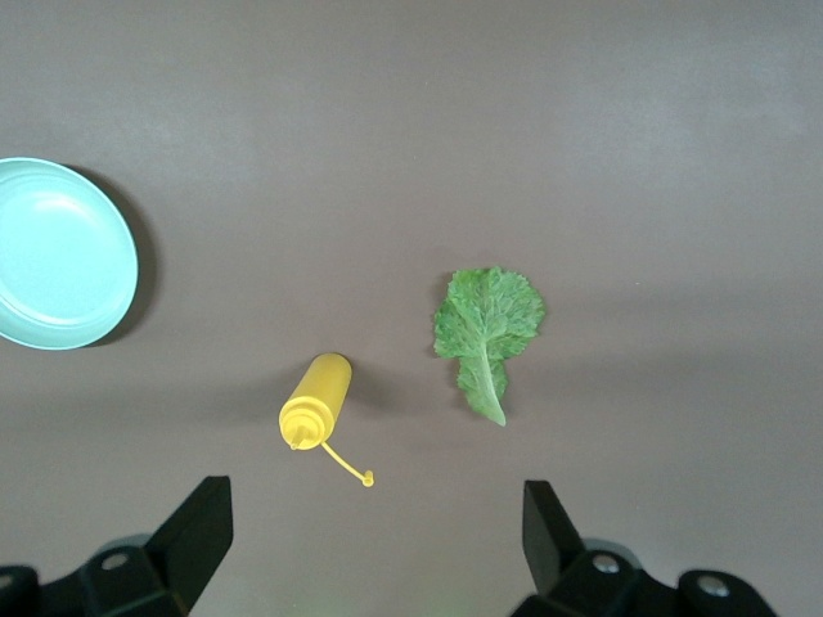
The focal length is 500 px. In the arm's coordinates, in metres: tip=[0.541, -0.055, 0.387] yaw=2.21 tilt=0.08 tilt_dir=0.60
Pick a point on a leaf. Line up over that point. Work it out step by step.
Leaf: pixel (490, 315)
Spot straight below the gripper: (402, 295)
Error right in the image ≈ 0.094 m
Error up in the image ≈ -0.020 m
Image right, in the arm's axes = (cos(yaw), sin(yaw)) = (cos(2.21), sin(2.21)) = (-0.597, 0.803)
Image up, in the arm's axes = (-sin(yaw), cos(yaw)) = (-0.803, -0.597)
Move = error right × image right + error up × image up = 0.094 × (-0.597, 0.803) + (-0.020) × (-0.803, -0.597) = (-0.040, 0.087) m
New position = tip + move = (0.541, -0.055) + (-0.040, 0.087) = (0.501, 0.032) m
Length of the move = √((-0.040)² + 0.087²) = 0.096 m
Lined up to begin with (within 0.02 m)? 0.096 ≥ 0.02, so no
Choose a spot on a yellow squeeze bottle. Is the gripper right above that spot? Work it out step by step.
Yellow squeeze bottle: pixel (310, 411)
Spot straight below the gripper: (402, 295)
Error right in the image ≈ -0.076 m
Error up in the image ≈ -0.074 m
Image right, in the arm's axes = (cos(yaw), sin(yaw)) = (cos(2.21), sin(2.21)) = (-0.597, 0.803)
Image up, in the arm's axes = (-sin(yaw), cos(yaw)) = (-0.803, -0.597)
Move = error right × image right + error up × image up = -0.076 × (-0.597, 0.803) + (-0.074) × (-0.803, -0.597) = (0.105, -0.017) m
New position = tip + move = (0.541, -0.055) + (0.105, -0.017) = (0.646, -0.072) m
Length of the move = √(0.105² + (-0.017)²) = 0.106 m
Lined up (within 0.02 m)? 0.106 ≥ 0.02, so no
